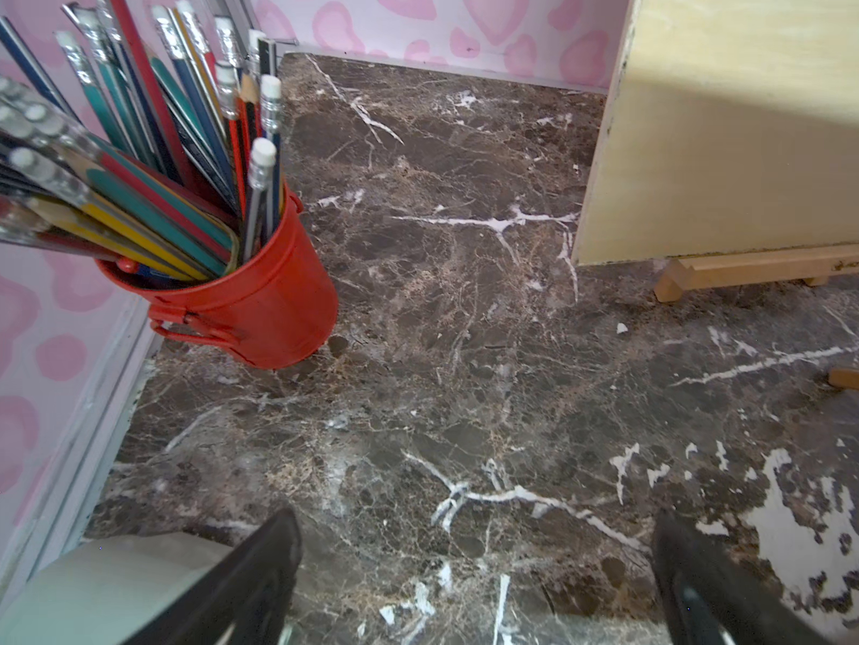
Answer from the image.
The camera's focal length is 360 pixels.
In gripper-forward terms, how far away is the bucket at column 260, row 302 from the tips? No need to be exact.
13 cm
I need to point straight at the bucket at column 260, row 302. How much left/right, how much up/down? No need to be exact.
left 12 cm; up 0 cm
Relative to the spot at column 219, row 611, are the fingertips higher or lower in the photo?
higher
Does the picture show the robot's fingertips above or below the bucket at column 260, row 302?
below
